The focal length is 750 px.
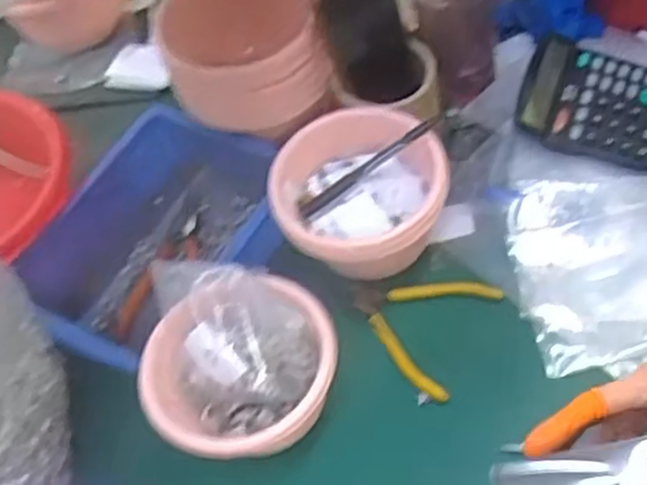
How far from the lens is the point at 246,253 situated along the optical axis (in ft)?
2.42

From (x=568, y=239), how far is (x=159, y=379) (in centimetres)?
38.9

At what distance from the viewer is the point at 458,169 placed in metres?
0.77

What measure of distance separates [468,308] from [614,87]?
0.938ft

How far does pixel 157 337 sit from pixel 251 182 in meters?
0.22

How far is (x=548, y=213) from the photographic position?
72.0 cm

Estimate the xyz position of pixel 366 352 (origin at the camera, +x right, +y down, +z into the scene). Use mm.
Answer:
(40, 99, 676)

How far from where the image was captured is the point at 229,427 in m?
0.66

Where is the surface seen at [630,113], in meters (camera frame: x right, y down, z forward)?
(0.310, -0.131, 0.746)

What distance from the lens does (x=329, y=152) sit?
0.73m

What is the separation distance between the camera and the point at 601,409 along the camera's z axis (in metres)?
0.44

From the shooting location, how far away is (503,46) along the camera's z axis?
0.88 m

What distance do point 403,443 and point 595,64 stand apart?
0.44m

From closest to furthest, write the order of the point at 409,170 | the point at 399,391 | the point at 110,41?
1. the point at 399,391
2. the point at 409,170
3. the point at 110,41

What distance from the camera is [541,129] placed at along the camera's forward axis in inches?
29.65

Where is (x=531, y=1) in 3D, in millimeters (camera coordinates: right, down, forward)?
(235, -267, 859)

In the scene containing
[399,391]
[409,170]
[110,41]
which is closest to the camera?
[399,391]

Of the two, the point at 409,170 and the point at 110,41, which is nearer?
the point at 409,170

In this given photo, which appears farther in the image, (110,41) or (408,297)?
(110,41)

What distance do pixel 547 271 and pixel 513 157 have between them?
132mm

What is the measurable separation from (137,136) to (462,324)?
0.38 metres

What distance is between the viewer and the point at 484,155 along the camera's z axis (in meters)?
0.78
